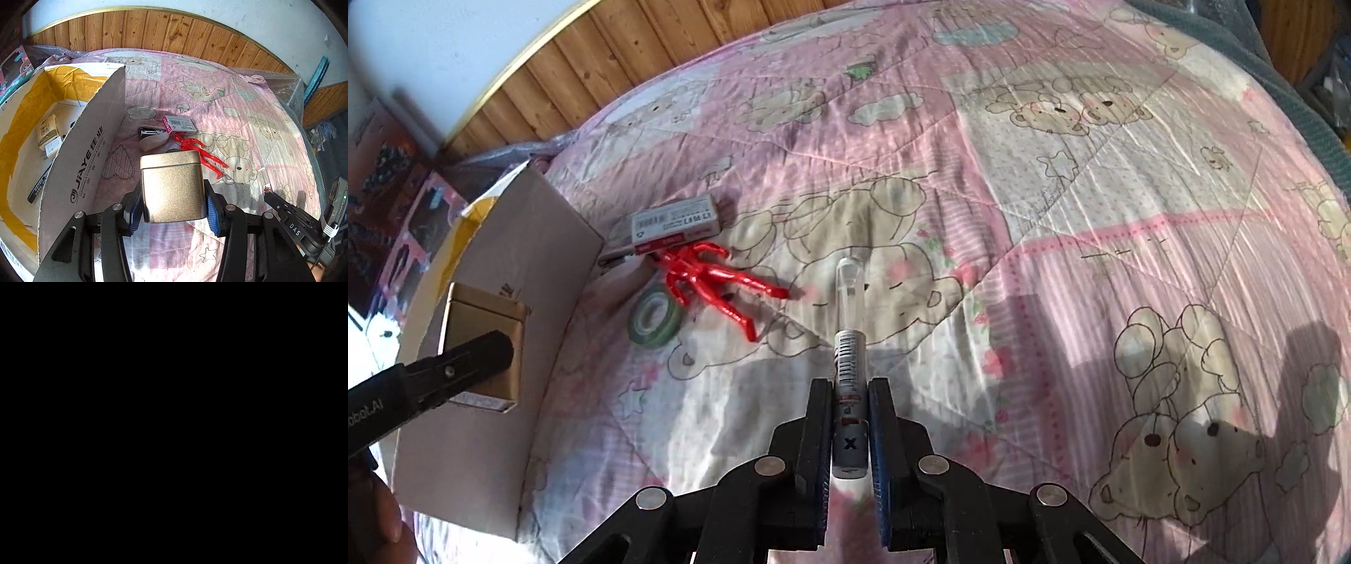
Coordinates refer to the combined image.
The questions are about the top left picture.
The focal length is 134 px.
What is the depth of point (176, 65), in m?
0.462
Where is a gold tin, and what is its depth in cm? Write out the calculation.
Pixel: (172, 186)
Edges: (141, 190), (203, 184)
Size in pixels = √((203 − 141)² + (190 − 184)²) = 62 px
Real size ≈ 4.5 cm
Distance from the camera = focal length × real size ÷ size in pixels = 134 × 4.5 ÷ 62 = 9.7 cm
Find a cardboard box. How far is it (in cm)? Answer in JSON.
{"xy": [87, 156], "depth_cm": 13.5}
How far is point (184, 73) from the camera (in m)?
0.432
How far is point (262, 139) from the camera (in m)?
0.345
